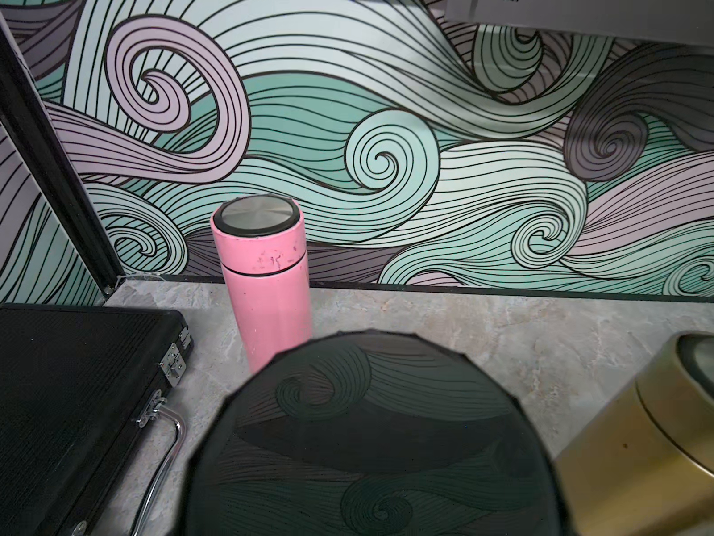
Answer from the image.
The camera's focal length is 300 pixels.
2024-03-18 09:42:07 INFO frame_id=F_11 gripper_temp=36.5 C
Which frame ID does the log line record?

F_11

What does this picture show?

Two metallic-topped flasks, a black case and a dark glossy rounded object are on or above a marbled grey surface, in front of a panel with a swirling wave pattern.

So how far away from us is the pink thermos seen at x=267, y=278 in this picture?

215 millimetres

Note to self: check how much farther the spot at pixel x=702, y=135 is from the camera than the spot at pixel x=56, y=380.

107 millimetres

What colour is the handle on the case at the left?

Silver

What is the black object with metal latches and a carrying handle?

It is a hard carrying case, like a briefcase.

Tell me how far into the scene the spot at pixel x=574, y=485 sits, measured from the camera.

188 millimetres

